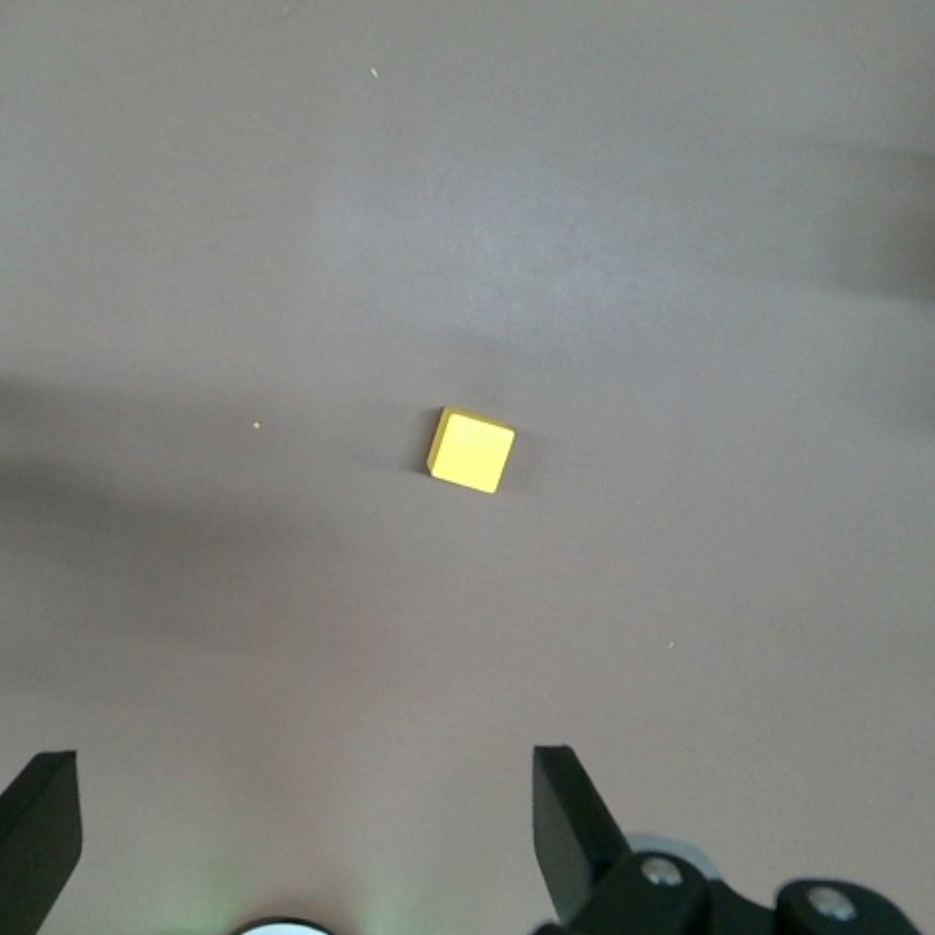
For the gripper to line up with the yellow block located at (469, 447), what vertical move in the gripper frame is needed? Estimate: 3.8 cm up.
The yellow block located at (469, 447) sits on which side of the fingers, left or right? Right for the yellow block located at (469, 447).
What depth would a depth sensor at the camera report for the yellow block located at (469, 447)? 56.6 cm from the camera.
